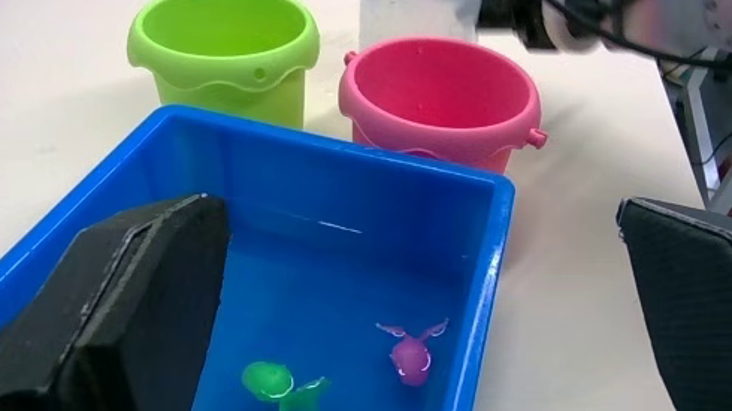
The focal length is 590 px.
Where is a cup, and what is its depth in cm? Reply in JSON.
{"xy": [247, 29], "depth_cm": 41.8}
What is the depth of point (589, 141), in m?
0.47
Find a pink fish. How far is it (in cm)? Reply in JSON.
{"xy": [410, 356], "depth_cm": 28.1}
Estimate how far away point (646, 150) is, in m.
0.47
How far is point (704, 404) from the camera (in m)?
0.08
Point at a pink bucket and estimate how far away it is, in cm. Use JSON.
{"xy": [442, 99], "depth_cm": 38.5}
